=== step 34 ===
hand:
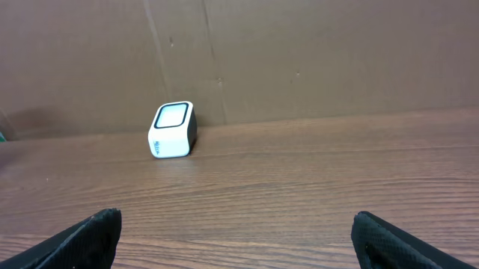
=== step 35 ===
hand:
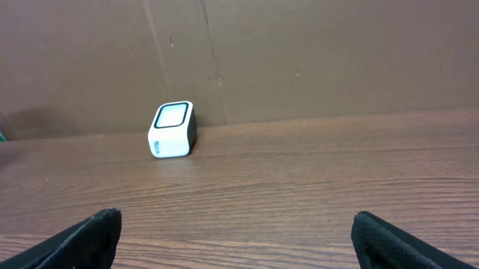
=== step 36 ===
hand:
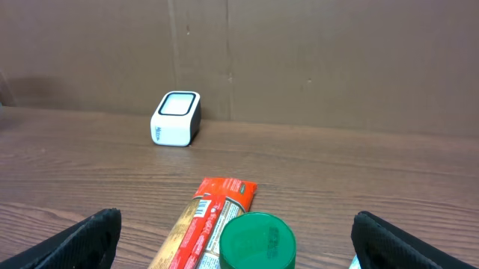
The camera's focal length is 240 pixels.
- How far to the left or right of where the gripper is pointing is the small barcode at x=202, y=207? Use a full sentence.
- The arm's lateral step to align the jaws with the small barcode at x=202, y=207 is 0.043 m left.
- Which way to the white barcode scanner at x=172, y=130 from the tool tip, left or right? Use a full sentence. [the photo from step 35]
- To reach the white barcode scanner at x=172, y=130, the hand has to go left.
